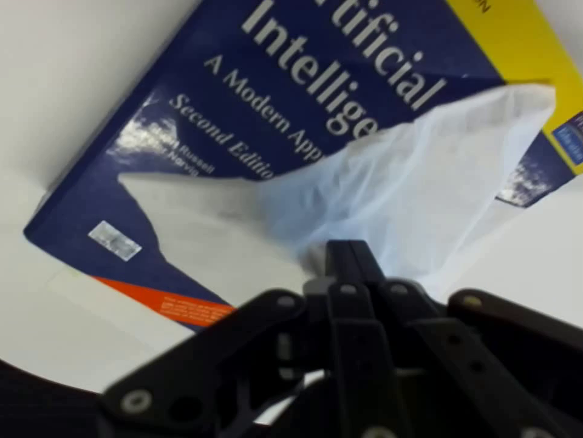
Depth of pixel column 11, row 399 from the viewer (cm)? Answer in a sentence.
The depth of pixel column 11, row 399 is 151.9 cm.

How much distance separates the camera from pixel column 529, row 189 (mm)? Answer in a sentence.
Pixel column 529, row 189 has a depth from the camera of 238 mm.

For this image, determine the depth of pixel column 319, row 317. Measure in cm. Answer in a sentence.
Pixel column 319, row 317 appears at a camera distance of 12.4 cm.

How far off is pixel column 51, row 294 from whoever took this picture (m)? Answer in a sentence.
From the viewpoint of this photo, pixel column 51, row 294 is 0.299 m away.

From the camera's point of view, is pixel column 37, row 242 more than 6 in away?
Yes

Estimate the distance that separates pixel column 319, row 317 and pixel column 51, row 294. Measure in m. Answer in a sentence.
The straight-line distance between pixel column 319, row 317 and pixel column 51, row 294 is 0.248 m.

